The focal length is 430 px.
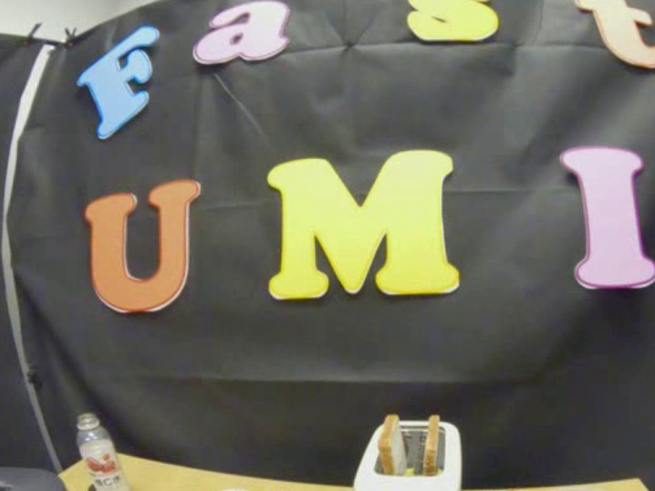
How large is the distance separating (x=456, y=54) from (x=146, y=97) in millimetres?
698

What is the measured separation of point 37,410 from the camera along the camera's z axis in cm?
81.1

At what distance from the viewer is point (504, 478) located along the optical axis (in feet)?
2.063

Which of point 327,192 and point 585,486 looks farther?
point 327,192

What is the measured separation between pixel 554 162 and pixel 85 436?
1003mm

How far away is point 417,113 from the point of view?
0.805 meters

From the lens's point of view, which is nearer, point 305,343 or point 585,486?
point 585,486

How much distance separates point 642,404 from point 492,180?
58.1cm

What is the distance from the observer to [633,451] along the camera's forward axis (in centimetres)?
56.6

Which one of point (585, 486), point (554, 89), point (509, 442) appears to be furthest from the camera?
point (554, 89)

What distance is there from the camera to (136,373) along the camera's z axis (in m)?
0.812

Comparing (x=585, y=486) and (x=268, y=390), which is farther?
(x=268, y=390)

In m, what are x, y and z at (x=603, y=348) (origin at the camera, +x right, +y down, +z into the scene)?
(0.505, 0.189, 0.623)

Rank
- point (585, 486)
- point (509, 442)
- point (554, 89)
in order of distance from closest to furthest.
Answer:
point (585, 486) → point (509, 442) → point (554, 89)

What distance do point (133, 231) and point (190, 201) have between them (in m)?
0.149

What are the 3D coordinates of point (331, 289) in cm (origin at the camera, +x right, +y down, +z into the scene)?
(0.7, 9.3, 78.0)

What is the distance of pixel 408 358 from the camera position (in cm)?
71.6

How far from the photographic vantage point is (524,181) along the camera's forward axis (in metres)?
0.733

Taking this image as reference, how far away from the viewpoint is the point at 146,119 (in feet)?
2.882

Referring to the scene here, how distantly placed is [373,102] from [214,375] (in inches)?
27.80

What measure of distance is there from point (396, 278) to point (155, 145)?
0.628 m

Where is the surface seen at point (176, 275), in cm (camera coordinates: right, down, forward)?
(-31.3, 5.7, 82.8)

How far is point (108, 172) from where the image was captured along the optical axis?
860 millimetres
